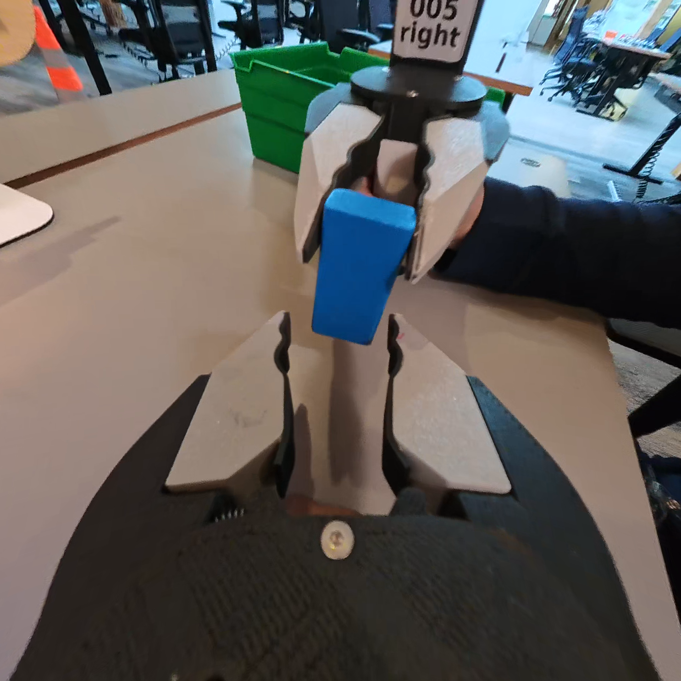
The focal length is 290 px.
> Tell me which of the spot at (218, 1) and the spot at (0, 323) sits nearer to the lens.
spot at (0, 323)
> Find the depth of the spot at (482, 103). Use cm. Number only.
15.0
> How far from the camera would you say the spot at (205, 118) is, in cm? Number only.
46.7
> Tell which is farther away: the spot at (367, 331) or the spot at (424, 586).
spot at (367, 331)
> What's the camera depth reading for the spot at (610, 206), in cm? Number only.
24.9
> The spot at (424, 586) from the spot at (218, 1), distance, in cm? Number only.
592.6
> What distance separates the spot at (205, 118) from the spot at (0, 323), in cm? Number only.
44.6
